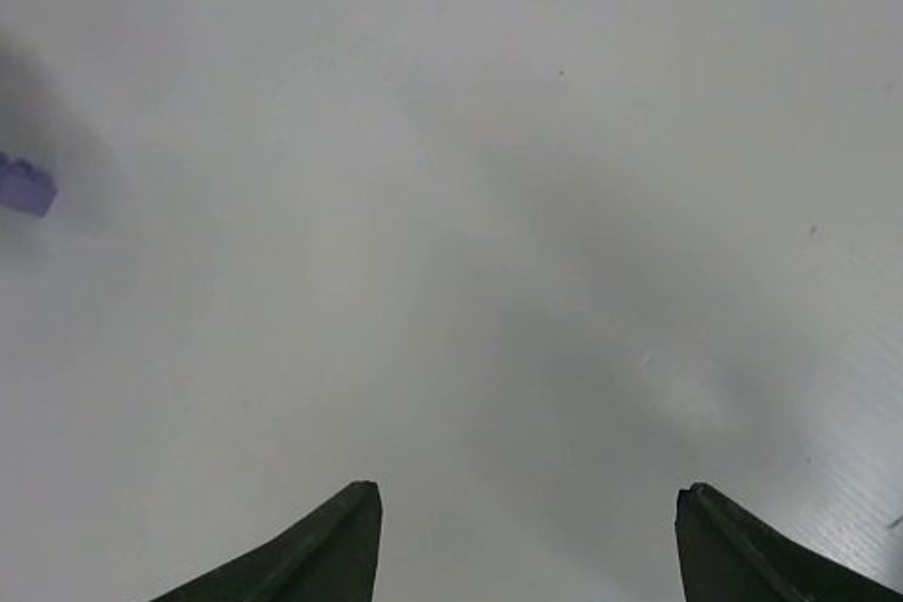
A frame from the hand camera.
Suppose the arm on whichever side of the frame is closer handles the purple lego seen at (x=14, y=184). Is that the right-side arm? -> no
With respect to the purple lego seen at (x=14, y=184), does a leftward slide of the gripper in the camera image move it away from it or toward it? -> toward it
